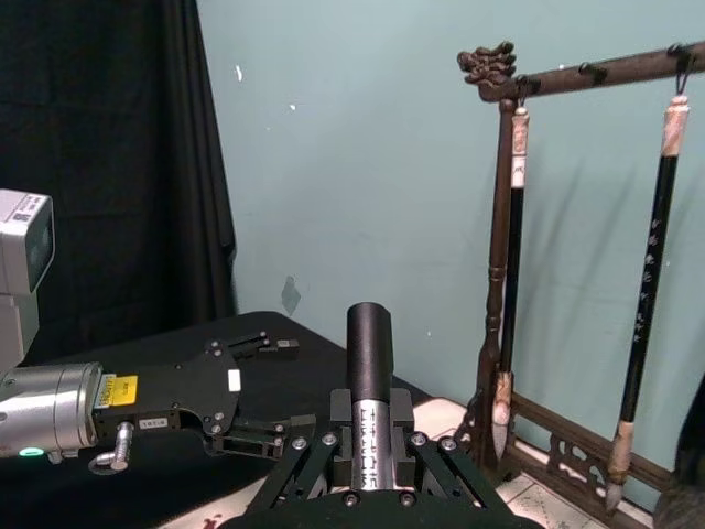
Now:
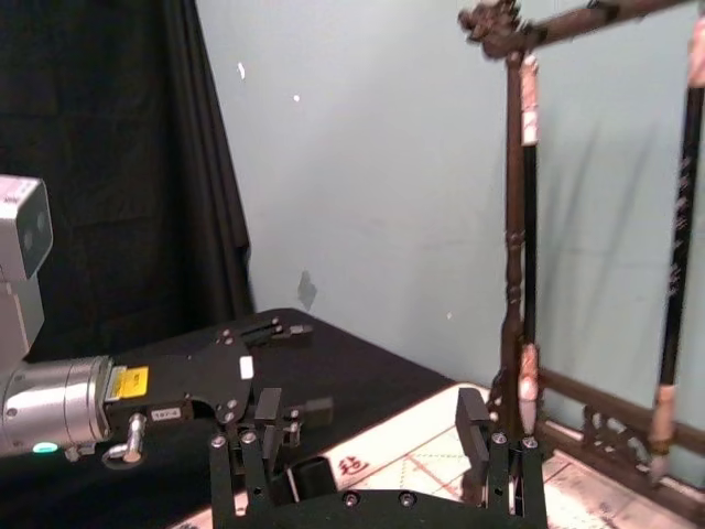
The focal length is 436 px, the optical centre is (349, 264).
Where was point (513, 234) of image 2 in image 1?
[496, 267]
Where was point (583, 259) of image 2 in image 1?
[559, 290]
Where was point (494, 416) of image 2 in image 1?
[466, 436]
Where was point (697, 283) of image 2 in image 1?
[661, 323]
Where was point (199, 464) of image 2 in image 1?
[181, 467]
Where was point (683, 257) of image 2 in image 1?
[648, 308]
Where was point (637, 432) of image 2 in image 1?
[598, 461]
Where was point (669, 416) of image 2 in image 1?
[627, 450]
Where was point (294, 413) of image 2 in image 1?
[279, 428]
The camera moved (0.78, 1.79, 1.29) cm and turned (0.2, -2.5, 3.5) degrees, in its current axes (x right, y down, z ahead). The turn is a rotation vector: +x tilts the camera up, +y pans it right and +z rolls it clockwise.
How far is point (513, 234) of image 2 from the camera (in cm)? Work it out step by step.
Match in image 1: (496, 267)
Lens distortion: small
Without the rotation = (496, 267) rotated by (-0.2, 2.5, -3.5) degrees = (517, 259)
Shift in y = 259 - 234 = 25 px
Pixels from centre = 259 - 264 = -5 px
Depth = (focal length * move down - pixels from centre * move ahead) / shift = (436 * 1.79 - (-5) * 1.29) / 25 = (780.44 - (-6.45)) / 25 = 786.89 / 25 = 31.5 cm
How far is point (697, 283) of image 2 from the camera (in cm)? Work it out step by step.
Match in image 1: (661, 323)
Lens distortion: small
Without the rotation = (661, 323) rotated by (-0.2, 2.5, -3.5) degrees = (694, 306)
Shift in y = 306 - 283 = 23 px
Pixels from centre = 306 - 264 = 42 px
Depth = (focal length * move down - pixels from centre * move ahead) / shift = (436 * 1.79 - 42 * 1.29) / 23 = (780.44 - 54.18) / 23 = 726.26 / 23 = 31.6 cm
